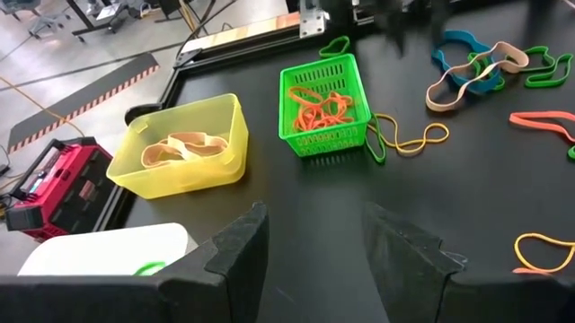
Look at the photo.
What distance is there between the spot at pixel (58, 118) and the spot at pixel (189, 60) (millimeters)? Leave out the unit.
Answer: 2762
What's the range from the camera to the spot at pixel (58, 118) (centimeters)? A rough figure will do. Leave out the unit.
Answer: 266
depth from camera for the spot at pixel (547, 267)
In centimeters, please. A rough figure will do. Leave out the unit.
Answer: 25
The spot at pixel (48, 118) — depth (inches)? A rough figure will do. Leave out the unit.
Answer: 107
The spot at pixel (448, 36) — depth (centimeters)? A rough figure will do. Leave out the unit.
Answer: 49
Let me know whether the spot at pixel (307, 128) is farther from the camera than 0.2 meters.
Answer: yep
